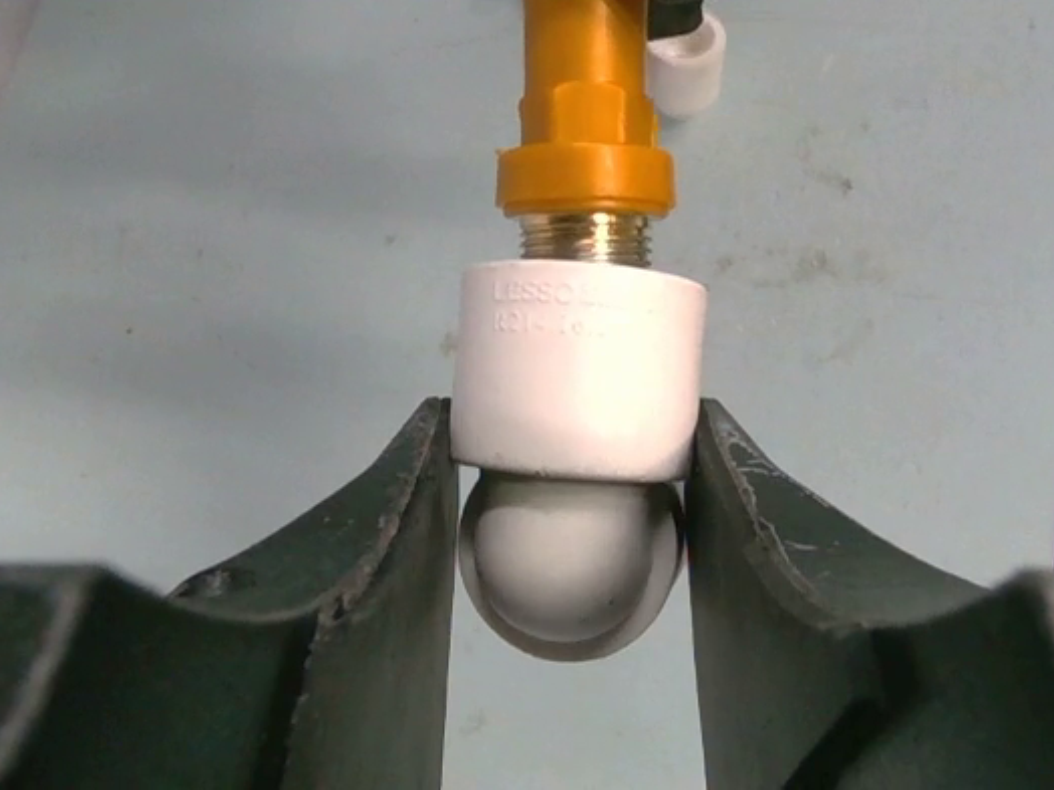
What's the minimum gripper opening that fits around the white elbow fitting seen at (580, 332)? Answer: 3.2 cm
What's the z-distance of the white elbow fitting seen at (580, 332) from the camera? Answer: 11.4 cm
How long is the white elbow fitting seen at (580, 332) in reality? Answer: 5.6 cm
